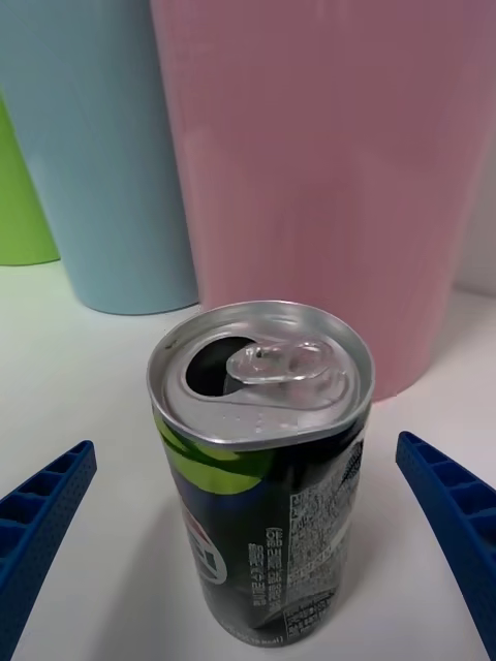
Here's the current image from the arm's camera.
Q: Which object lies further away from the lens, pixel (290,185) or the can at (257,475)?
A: Pixel (290,185).
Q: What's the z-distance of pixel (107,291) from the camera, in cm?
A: Approximately 30.1 centimetres.
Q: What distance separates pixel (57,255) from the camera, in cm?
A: Approximately 40.0 centimetres.
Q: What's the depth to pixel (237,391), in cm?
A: Approximately 9.0 centimetres.
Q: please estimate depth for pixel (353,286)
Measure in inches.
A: Approximately 7.0 inches.
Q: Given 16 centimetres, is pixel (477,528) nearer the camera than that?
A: Yes.
